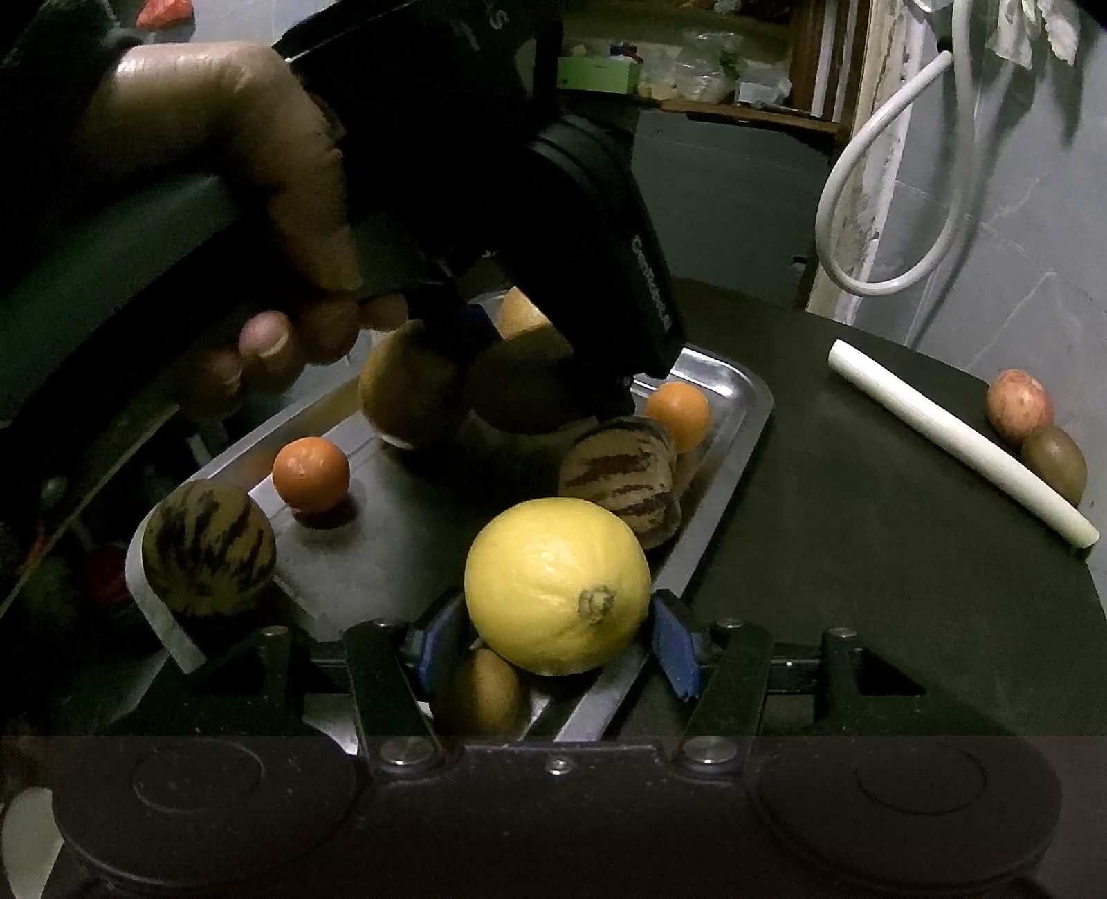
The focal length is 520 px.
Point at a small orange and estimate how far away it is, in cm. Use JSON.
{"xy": [674, 404], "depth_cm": 23.7}
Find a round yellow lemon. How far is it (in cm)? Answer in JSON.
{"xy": [555, 572], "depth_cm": 11.5}
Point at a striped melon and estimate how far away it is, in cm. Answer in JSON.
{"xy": [209, 544], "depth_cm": 13.7}
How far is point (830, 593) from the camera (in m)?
0.20
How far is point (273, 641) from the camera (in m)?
0.08
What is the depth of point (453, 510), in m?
0.22
